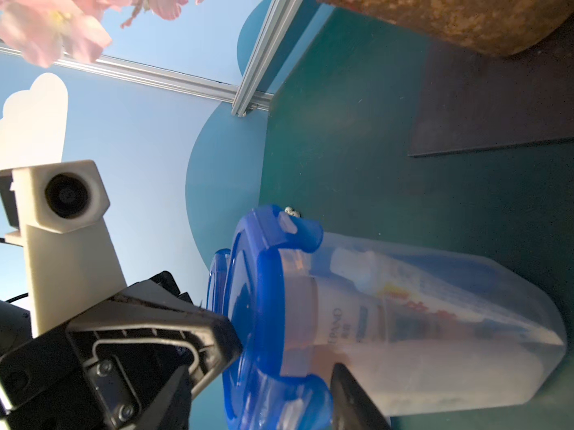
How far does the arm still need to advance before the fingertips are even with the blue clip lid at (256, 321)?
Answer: 0.9 cm in the pointing direction.
